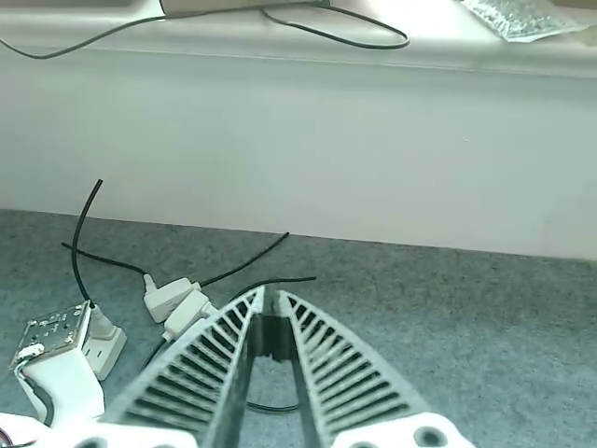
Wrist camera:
1. Judging by depth only, is the white wall at 373,140 nearer to the viewer than the spot at 331,405?
No
2. How far away from the viewer does the spot at 576,36 sit? In cm, please.
30.5 cm
3. Find the depth of the spot at 20,288. In cm, please.
47.9 cm
4. How far back from the lens is the spot at 522,298? In cm, please.
46.3 cm
5. What's the distance to the spot at 340,88 from the camera position? In cm, please.
38.2 cm
6. What is the depth value of the spot at 427,377? In cm, please.
40.4 cm
7. The spot at 524,89 — depth? In cm, please.
36.0 cm
